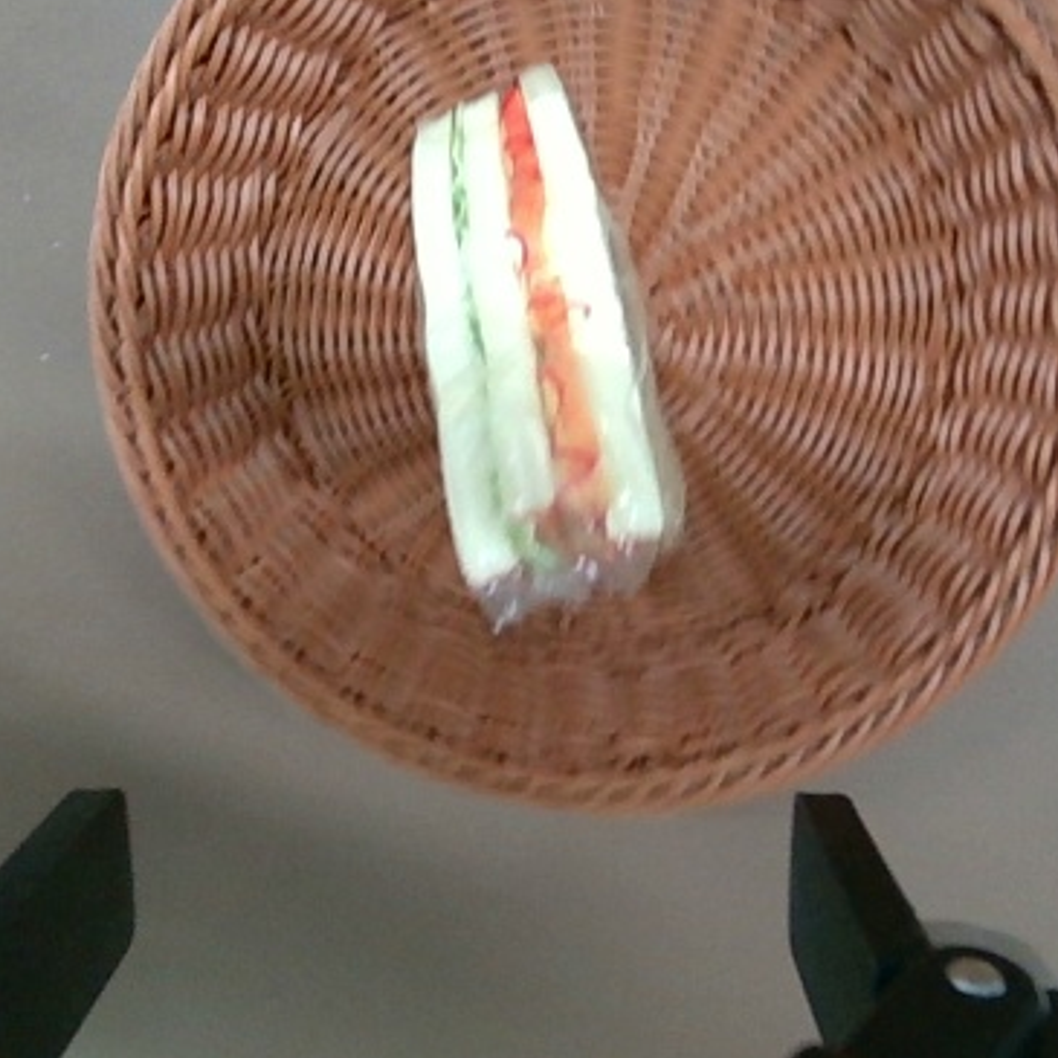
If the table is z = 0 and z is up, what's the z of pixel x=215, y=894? ~0.0 centimeters
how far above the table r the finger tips ~22.0 centimeters
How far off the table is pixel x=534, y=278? ~8.3 centimeters
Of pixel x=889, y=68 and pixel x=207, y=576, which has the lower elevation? pixel x=889, y=68
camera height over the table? ~36.6 centimeters
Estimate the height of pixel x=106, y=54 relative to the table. ~0.0 centimeters
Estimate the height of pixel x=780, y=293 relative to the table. ~1.8 centimeters
